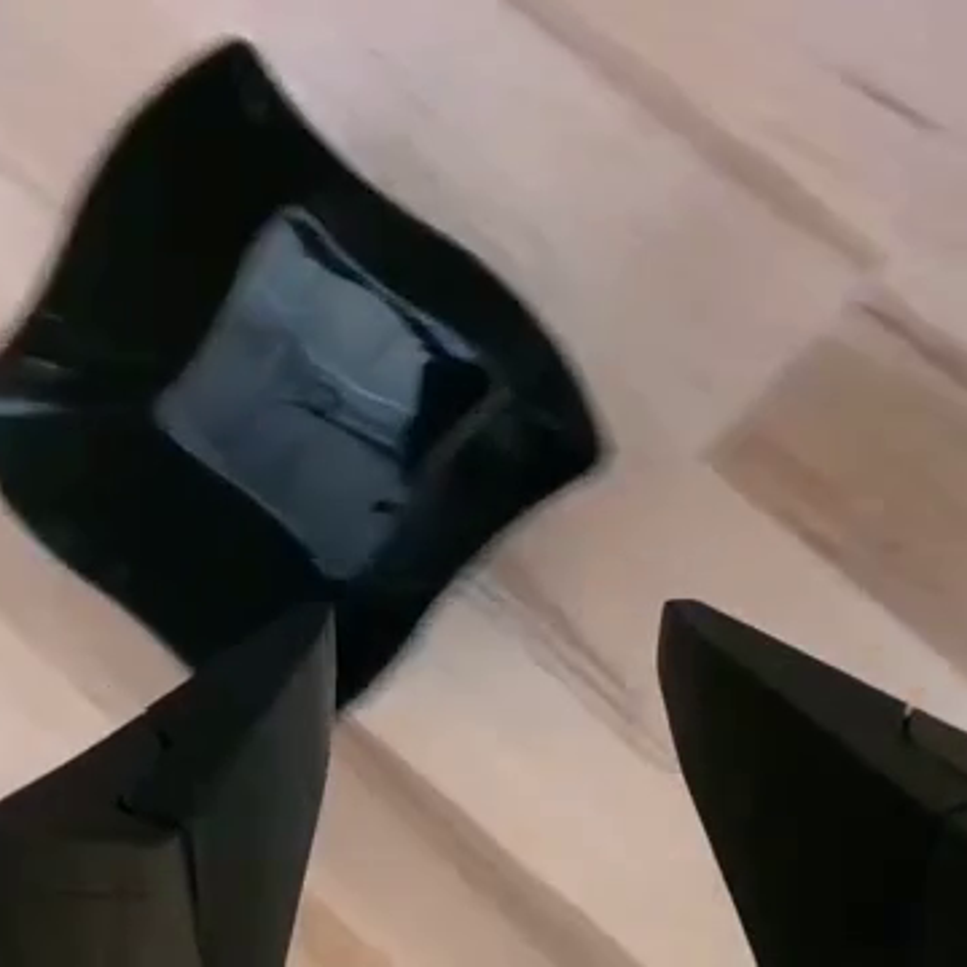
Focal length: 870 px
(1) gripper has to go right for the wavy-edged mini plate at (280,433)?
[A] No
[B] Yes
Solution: A
